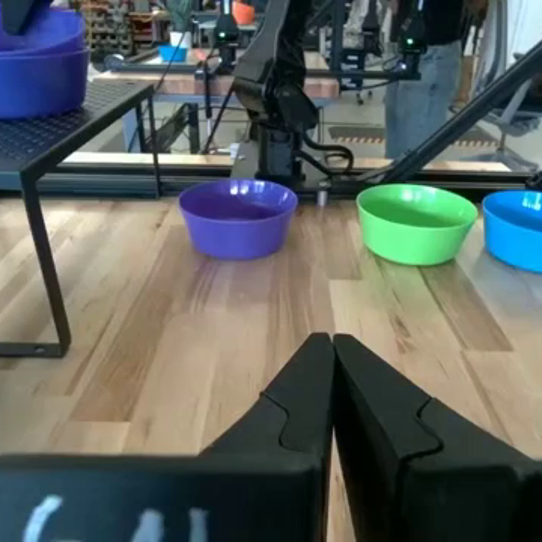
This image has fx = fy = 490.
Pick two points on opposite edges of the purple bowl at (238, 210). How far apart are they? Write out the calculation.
Physical span ~ 9.8 cm
Opposite edges: (185, 219), (289, 219)
Span in pixels = 289 - 185 = 104 px
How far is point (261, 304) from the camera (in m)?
0.41
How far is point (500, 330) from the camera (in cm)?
38.5
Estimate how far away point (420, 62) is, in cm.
163.5
